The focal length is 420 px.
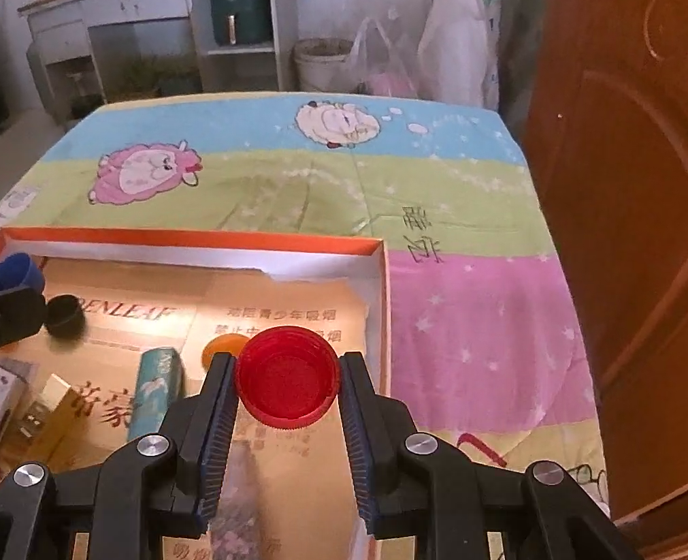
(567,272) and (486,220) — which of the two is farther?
(567,272)

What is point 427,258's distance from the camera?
28.8cm

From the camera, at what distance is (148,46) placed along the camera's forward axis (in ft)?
5.243

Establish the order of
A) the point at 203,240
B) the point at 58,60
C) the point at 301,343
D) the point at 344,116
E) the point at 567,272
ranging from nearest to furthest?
the point at 301,343, the point at 203,240, the point at 344,116, the point at 567,272, the point at 58,60

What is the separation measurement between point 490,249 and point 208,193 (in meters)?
0.230

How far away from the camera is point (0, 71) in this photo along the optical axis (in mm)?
1795

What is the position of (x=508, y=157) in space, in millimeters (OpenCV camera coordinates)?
(167, -119, 386)

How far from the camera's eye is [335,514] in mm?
172

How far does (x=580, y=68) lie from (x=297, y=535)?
79.4 centimetres

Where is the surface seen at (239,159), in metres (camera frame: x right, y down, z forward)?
(-0.095, -0.111, 0.368)

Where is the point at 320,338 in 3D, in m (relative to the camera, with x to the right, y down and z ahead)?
(-0.007, 0.017, 0.121)

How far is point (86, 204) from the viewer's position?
0.327 m

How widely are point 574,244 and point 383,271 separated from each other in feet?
2.018

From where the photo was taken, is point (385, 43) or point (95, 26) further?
point (95, 26)

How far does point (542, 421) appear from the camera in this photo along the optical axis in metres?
0.207

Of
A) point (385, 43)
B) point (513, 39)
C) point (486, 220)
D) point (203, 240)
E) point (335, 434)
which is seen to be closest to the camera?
point (335, 434)

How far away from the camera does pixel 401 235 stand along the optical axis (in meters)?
0.303

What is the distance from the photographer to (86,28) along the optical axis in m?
1.269

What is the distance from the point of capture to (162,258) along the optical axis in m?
0.265

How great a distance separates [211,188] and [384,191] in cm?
14.5

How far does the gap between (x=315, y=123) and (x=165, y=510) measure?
0.409 m

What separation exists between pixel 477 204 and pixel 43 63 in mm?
2052

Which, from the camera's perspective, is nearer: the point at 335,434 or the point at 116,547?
the point at 116,547
